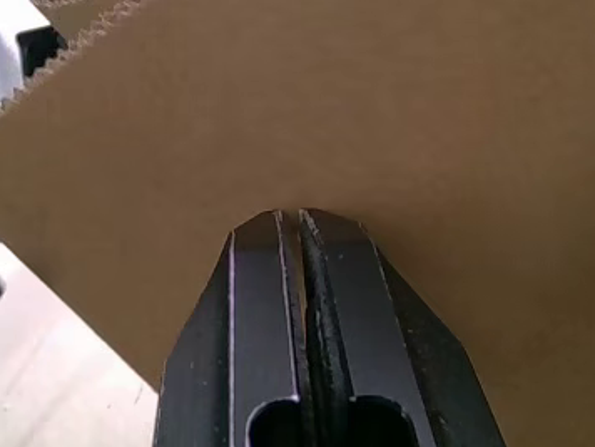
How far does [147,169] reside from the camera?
100 millimetres

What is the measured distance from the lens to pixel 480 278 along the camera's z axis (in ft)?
0.32

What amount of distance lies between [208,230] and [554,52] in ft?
0.18

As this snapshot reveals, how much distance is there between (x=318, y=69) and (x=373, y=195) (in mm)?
20

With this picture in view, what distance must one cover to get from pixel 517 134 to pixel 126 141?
56 mm

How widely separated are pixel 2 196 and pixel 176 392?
0.189ft

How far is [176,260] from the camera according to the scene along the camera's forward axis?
4.24 inches

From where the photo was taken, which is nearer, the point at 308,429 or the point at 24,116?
the point at 308,429

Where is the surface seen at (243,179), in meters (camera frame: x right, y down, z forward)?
(-0.008, -0.007, 0.098)

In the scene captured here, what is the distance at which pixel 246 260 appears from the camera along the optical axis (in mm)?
84

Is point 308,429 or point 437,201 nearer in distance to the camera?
point 308,429

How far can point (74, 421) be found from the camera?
0.28m

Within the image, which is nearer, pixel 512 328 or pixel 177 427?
pixel 177 427

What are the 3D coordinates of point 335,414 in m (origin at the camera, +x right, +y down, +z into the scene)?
(0.003, 0.018, 0.066)

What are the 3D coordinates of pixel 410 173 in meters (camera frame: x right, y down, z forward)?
(0.015, -0.007, 0.092)

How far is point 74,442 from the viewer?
0.886ft

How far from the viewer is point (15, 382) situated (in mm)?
314

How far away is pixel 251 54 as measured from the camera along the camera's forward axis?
0.290 feet

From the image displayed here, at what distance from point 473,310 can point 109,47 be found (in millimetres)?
65

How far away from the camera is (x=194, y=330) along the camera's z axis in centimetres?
7.2

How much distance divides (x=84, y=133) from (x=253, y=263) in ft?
0.12
